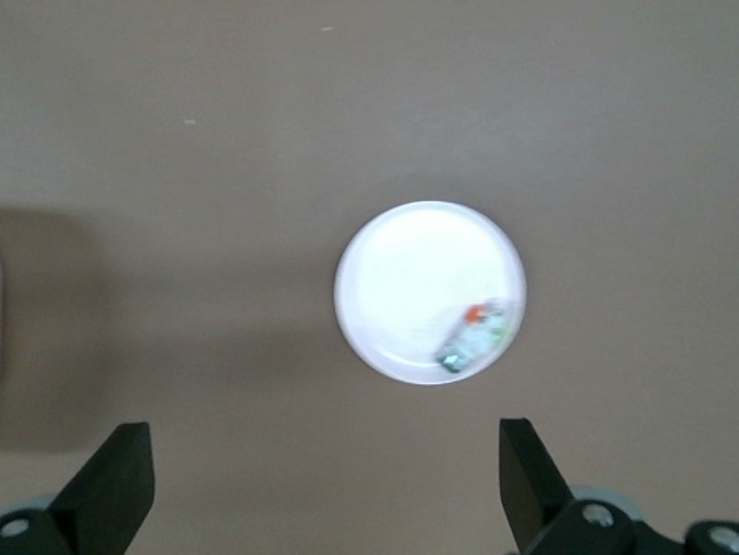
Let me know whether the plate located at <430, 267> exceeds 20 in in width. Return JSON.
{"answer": false}
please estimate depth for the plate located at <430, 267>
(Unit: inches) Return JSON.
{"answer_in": 23.7}
